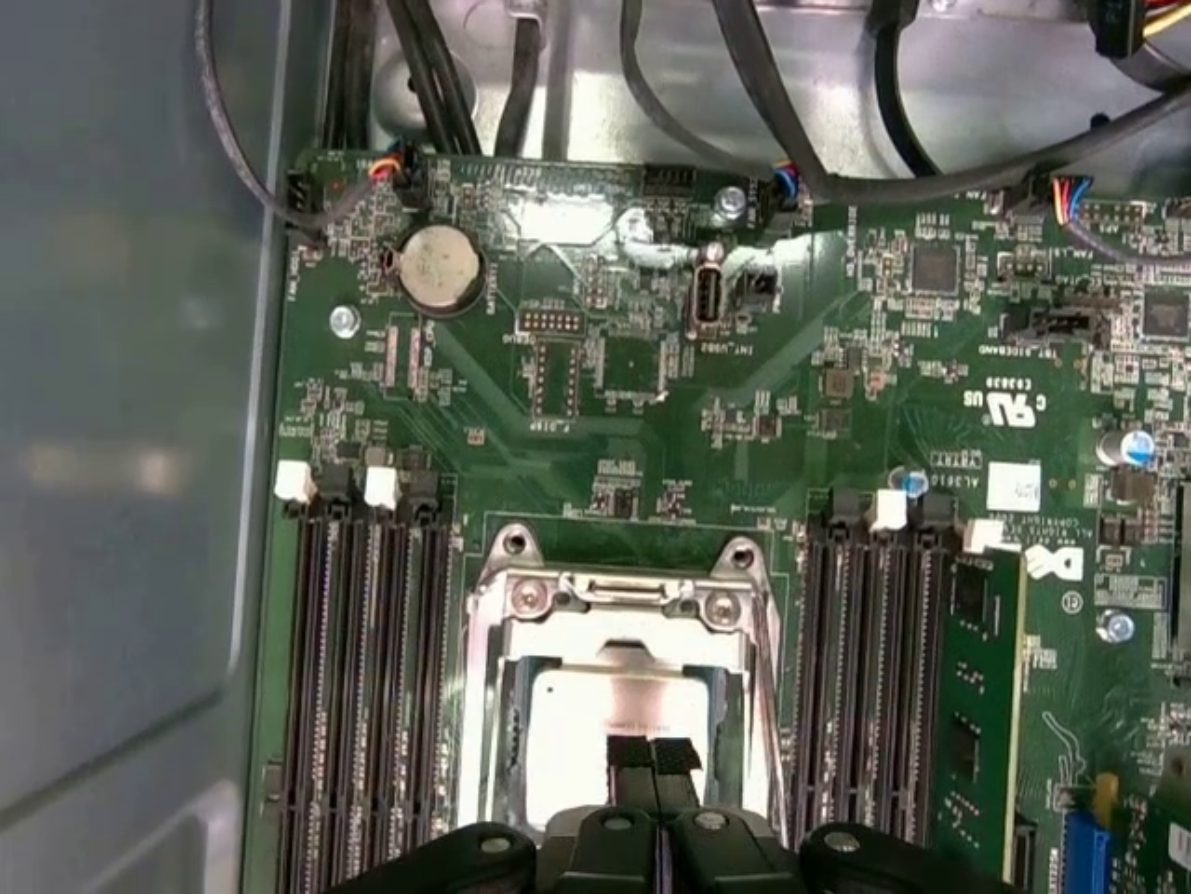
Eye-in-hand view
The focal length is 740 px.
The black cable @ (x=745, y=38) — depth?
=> 128 mm
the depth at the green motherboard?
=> 182 mm
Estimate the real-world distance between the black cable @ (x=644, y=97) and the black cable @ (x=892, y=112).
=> 65 mm
